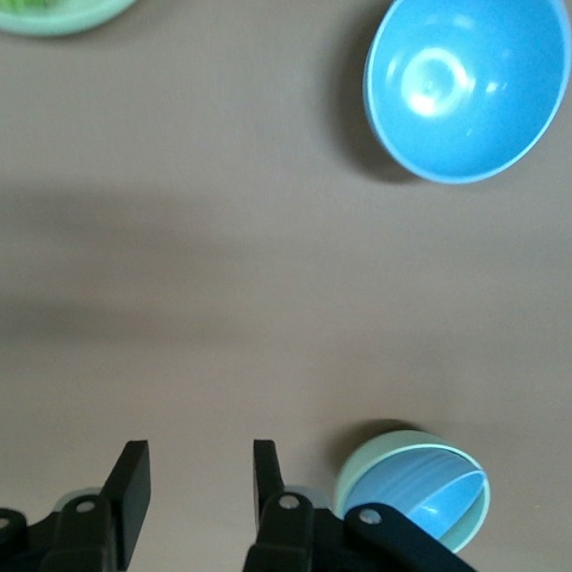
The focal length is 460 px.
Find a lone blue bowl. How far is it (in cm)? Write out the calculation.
Position in the image: (466, 85)
Opposite edges: (364, 92), (565, 92)
Apparent size = 565 - 364 = 201 px
Physical size ≈ 13.7 cm
Depth = focal length · physical size / apparent size = 460 · 13.7 / 201 = 31.4 cm
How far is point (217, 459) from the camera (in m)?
0.43
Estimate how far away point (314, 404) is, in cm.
41.8
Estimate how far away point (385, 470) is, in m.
0.37
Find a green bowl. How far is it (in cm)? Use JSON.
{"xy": [356, 466], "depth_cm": 39.3}
